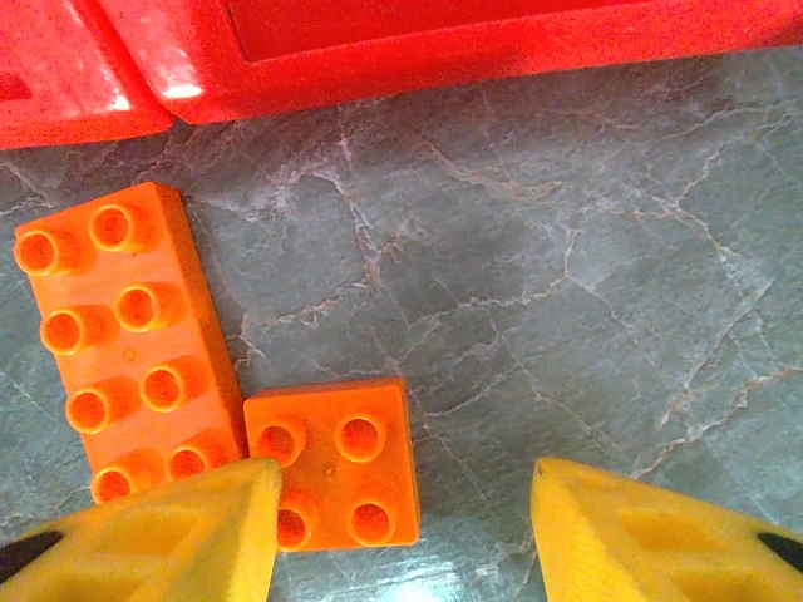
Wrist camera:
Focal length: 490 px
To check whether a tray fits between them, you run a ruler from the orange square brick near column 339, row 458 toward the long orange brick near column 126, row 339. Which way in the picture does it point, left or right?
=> Left
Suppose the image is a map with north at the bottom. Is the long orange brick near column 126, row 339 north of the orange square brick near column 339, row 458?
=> No
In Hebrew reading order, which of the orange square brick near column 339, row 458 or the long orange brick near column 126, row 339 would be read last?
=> The long orange brick
